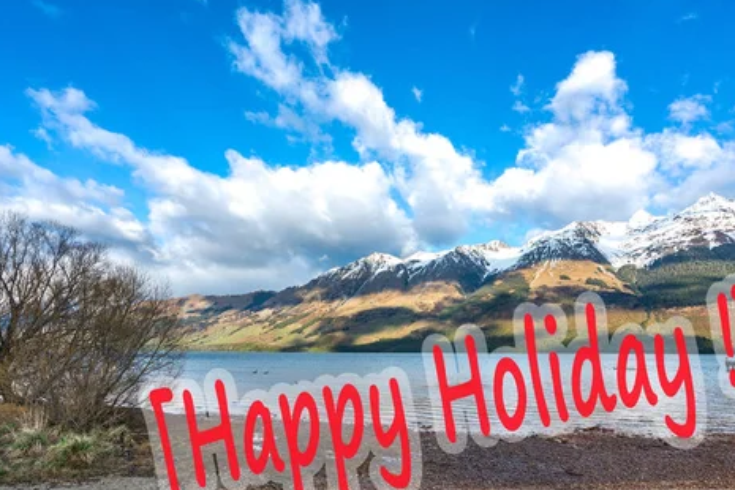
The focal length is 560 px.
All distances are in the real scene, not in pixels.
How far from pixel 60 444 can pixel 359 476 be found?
8704 millimetres

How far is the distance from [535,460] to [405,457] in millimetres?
4349

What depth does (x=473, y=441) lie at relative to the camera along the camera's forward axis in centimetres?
2261

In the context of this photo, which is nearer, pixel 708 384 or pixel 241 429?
pixel 241 429

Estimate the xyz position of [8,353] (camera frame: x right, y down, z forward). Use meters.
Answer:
(-14.69, 4.44, 22.38)

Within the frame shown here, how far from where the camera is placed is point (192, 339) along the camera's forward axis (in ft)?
76.0

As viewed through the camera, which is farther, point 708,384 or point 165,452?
point 708,384

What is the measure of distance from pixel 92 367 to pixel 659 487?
700 inches

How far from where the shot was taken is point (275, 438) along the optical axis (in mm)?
22372

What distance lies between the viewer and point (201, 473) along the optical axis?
15.3 m

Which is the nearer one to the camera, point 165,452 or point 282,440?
point 165,452

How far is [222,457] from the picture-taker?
1745cm

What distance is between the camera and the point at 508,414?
101 ft

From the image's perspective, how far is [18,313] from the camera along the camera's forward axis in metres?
23.6

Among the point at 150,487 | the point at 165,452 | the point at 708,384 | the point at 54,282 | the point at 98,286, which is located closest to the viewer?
the point at 150,487

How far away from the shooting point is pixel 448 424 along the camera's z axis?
2697 cm

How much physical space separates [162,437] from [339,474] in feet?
24.8

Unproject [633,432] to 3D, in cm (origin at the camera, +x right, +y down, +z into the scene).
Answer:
(1215, 860, 2582)

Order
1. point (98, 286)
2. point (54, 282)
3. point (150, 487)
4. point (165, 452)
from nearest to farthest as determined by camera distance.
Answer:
point (150, 487), point (165, 452), point (98, 286), point (54, 282)

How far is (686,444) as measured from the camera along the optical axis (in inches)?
879

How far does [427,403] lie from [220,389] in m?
30.8

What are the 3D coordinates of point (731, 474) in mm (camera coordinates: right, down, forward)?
(10962, 6958, 17068)

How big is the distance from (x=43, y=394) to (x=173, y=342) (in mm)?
4758
